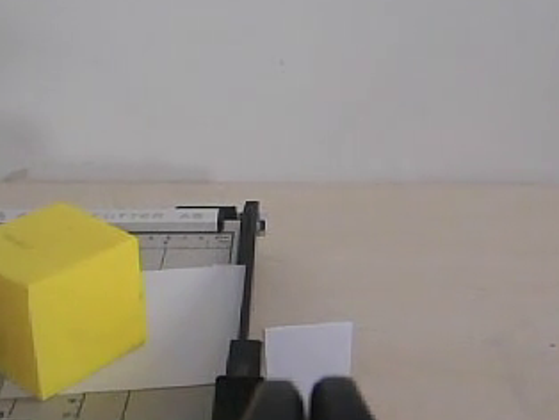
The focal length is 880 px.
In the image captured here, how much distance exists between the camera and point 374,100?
0.67 meters

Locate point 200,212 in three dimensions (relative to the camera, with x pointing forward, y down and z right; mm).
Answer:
(556, 2, -50)

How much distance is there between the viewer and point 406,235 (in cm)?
63.5

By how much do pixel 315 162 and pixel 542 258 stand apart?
0.20 metres

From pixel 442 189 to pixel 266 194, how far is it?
14.2 cm

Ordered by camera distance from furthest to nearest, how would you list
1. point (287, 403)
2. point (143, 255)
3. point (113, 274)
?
point (143, 255) > point (113, 274) > point (287, 403)

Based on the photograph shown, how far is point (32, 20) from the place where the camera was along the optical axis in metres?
0.65

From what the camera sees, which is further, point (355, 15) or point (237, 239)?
point (355, 15)

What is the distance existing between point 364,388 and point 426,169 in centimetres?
26.8

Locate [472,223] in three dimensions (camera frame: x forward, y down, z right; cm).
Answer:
(65.1, 1.0, 14.4)

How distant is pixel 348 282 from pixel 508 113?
0.20 metres

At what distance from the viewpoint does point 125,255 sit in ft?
1.37

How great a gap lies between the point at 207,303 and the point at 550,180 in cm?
34.8

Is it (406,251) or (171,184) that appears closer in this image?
(406,251)

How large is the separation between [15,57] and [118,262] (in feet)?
1.01

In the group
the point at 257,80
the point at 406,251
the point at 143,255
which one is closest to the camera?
the point at 143,255

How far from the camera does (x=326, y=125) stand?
0.68 meters

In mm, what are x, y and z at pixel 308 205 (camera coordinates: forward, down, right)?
(682, -4, 23)

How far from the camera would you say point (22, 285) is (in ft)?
1.26

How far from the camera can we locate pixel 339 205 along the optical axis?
681 mm

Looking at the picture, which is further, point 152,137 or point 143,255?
point 152,137

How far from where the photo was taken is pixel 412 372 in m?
0.49

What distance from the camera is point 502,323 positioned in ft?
1.74
